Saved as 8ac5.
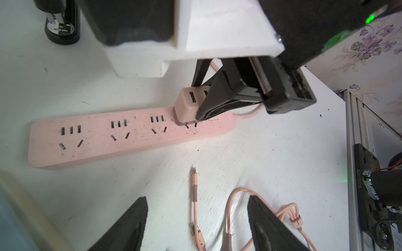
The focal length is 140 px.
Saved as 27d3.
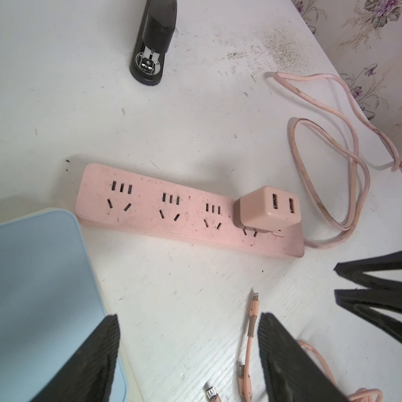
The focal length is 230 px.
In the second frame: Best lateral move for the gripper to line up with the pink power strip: left.
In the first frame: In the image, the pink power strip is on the left.
